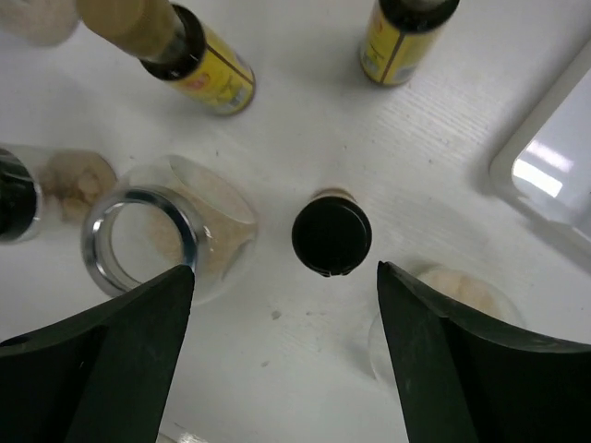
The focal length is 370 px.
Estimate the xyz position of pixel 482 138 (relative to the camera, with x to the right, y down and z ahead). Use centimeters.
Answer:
(13.6, -6.3, 26.7)

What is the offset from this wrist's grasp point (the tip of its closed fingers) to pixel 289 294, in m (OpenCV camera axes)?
(-0.001, 0.039, 0.152)

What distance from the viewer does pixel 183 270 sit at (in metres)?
0.139

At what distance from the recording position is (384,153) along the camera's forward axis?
0.904ft

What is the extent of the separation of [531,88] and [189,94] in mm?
235

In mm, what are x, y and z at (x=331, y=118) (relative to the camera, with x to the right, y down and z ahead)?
(26, -80, 275)

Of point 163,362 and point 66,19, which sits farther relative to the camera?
point 66,19

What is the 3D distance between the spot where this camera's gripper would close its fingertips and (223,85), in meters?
0.125

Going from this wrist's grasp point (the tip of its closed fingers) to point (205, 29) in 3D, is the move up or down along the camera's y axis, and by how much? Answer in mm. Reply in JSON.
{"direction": "up", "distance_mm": 116}

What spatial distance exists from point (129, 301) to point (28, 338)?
2.7 centimetres

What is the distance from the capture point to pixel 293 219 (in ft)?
0.954

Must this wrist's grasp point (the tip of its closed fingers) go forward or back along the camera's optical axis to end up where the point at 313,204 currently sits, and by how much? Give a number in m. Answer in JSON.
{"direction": "forward", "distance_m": 0.033}

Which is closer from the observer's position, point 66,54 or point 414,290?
point 414,290

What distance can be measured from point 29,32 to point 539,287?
0.429 metres

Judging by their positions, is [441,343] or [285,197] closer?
[441,343]

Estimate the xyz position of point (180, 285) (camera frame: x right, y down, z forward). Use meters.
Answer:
(-0.043, 0.023, 0.134)

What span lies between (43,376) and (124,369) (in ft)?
0.100

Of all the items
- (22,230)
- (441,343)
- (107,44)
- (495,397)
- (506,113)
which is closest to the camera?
(495,397)

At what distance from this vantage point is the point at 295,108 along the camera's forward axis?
27.7 cm

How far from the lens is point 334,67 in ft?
0.883

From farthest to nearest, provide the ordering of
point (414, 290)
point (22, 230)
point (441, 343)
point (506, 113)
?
point (506, 113)
point (22, 230)
point (414, 290)
point (441, 343)

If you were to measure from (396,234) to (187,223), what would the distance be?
0.164m

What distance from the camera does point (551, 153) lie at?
0.857 feet

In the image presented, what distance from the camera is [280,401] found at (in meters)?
0.317

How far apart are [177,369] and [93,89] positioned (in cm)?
24.7

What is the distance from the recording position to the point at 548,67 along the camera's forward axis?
0.835 ft

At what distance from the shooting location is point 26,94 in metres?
0.296
